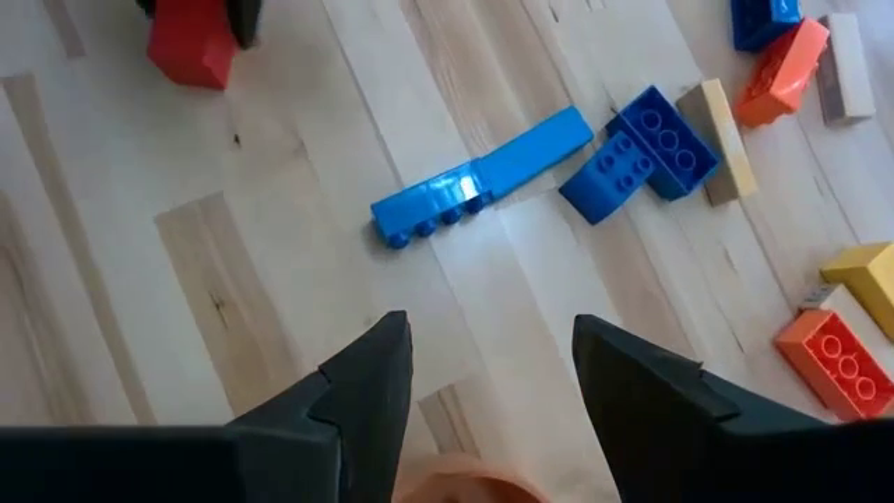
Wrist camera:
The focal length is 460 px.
Lining up the fingers on the blue block located at column 650, row 120 means moving them 11.0cm to the right and 3.4cm up.
To be level with the blue block located at column 650, row 120, the gripper must still advance 19.5cm.
Aiming the tool tip at the small yellow brick located at column 703, row 105 without moving forward requires 14.4cm to the right and 4.3cm up.
To face the red block located at column 193, row 48 head-on, the hand should translate 14.7cm to the left and 7.3cm up.
Measured along the approach axis, the fingertips are short of the small yellow brick located at column 703, row 105 by 20.0cm.
